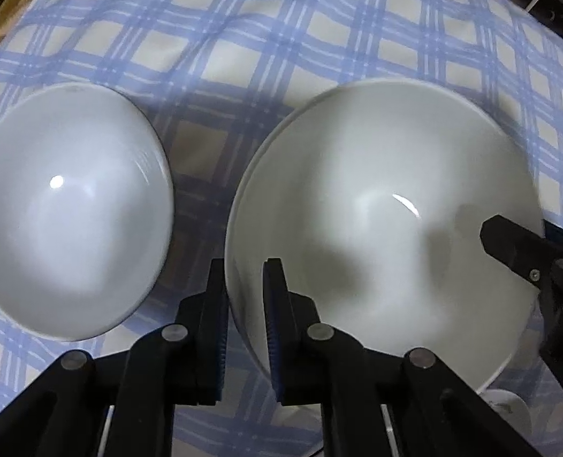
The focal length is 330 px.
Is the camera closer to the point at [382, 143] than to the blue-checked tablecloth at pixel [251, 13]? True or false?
True.

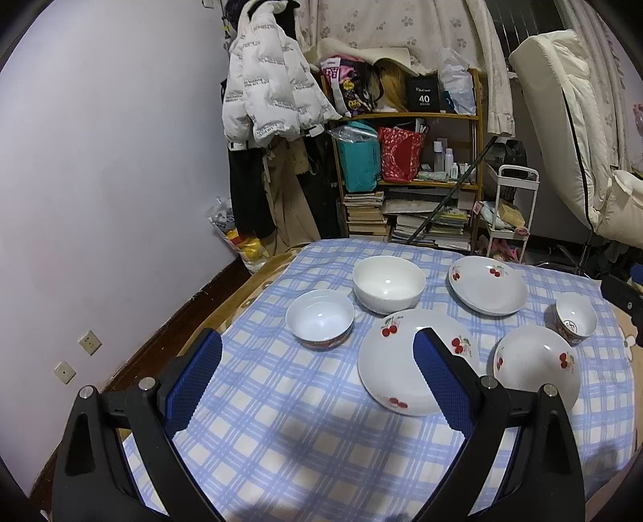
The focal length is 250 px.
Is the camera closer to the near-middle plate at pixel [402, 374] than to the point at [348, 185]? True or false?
True.

